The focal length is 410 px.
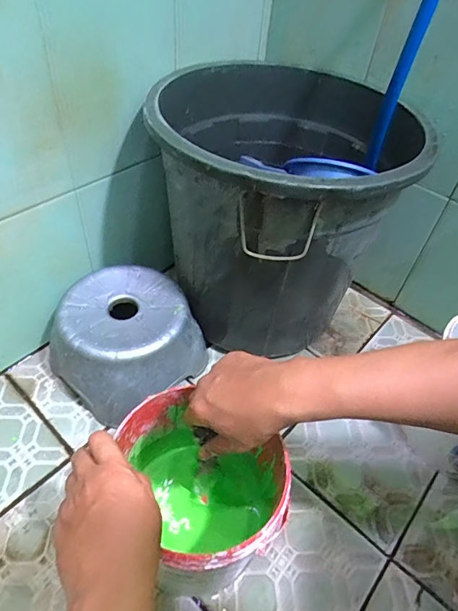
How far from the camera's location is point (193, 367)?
0.69 m

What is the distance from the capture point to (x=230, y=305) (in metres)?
0.65

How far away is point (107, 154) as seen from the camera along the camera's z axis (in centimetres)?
61.8

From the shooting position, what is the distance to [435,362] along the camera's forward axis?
330 mm

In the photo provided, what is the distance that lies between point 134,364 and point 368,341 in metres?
0.45

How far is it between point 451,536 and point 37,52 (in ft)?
2.62

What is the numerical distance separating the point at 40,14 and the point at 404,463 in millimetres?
751

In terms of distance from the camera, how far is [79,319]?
59.7 cm

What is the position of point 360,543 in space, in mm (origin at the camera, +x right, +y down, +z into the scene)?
(173, 314, 546)

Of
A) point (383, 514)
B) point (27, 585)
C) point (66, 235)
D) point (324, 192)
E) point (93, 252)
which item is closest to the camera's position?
point (324, 192)

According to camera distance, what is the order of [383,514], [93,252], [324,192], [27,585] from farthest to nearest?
[93,252] > [383,514] > [27,585] > [324,192]

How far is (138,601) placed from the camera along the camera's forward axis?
27.3 centimetres

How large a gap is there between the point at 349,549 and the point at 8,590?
1.372ft

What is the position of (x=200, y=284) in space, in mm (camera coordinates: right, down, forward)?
(-44, -32, 635)

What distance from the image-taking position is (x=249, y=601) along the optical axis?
495 millimetres

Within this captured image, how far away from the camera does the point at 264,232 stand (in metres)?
0.50

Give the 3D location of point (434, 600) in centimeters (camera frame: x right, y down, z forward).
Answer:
(25.4, 36.5, 51.2)

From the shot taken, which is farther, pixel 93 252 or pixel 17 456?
pixel 93 252

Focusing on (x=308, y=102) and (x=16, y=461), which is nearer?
(x=16, y=461)

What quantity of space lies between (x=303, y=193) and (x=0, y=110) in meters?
0.35

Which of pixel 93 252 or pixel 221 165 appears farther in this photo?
pixel 93 252

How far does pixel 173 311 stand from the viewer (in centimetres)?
62.0

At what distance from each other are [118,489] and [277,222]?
0.32 metres
